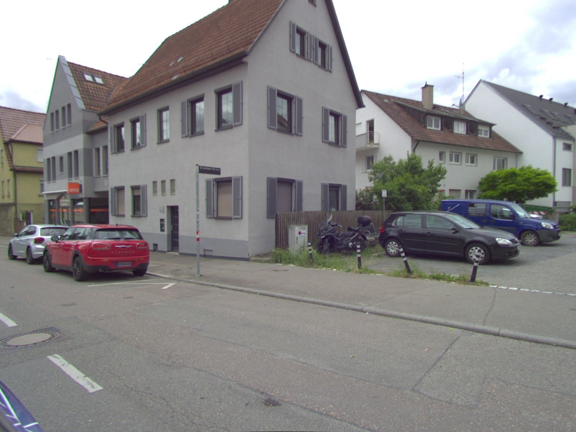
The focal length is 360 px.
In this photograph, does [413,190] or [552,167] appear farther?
[552,167]

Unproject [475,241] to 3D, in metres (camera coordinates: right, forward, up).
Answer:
(5.42, 10.41, -0.72)

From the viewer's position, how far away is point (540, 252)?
12.2 meters

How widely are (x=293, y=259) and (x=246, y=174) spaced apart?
10.5 ft

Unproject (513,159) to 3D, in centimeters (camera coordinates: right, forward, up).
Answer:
(1920, 3059, 466)

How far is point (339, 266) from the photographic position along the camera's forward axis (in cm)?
995

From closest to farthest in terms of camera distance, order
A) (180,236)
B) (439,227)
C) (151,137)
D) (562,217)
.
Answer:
(439,227) < (180,236) < (151,137) < (562,217)

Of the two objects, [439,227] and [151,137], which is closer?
[439,227]

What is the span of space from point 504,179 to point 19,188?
39.8 meters

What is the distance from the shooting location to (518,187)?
24.2 metres

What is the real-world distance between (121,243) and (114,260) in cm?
47

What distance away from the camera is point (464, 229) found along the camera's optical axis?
1050 cm

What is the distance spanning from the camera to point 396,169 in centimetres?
2003

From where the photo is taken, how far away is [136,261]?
956 cm

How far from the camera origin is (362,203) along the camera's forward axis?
17469mm

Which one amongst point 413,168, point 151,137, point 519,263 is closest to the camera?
point 519,263

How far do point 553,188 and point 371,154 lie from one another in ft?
40.4

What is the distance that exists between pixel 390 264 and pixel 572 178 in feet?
95.7

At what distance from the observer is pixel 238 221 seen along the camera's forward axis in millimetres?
12258

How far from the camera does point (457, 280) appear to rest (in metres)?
7.84

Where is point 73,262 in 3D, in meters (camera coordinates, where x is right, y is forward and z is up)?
(-5.52, 9.24, -1.16)

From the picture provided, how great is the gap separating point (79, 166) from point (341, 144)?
1613 cm

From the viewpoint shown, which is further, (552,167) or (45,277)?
(552,167)
